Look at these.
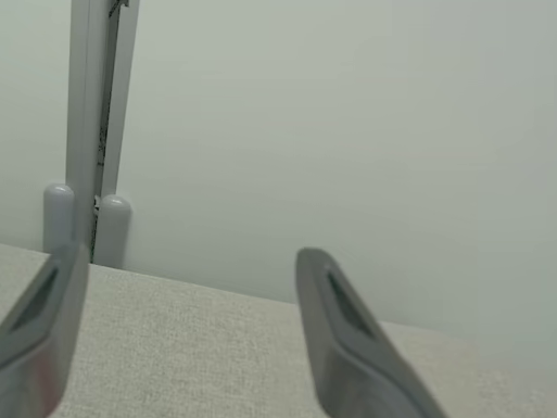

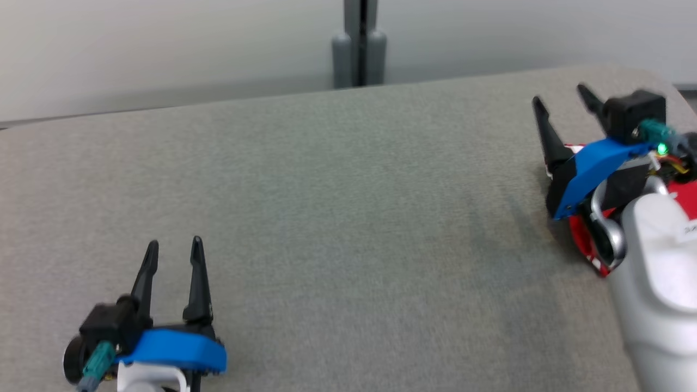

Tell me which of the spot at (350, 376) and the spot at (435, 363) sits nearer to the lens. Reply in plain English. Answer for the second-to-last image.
The nearer one is the spot at (350, 376).

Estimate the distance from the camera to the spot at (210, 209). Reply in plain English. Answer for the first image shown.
Around 26.2 in.

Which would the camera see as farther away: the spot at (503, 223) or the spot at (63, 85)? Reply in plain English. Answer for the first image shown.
The farther one is the spot at (503, 223).

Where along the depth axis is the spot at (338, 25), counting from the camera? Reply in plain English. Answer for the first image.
Maybe 21.7 in.

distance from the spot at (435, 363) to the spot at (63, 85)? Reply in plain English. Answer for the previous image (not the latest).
That's roughly 18.3 in.

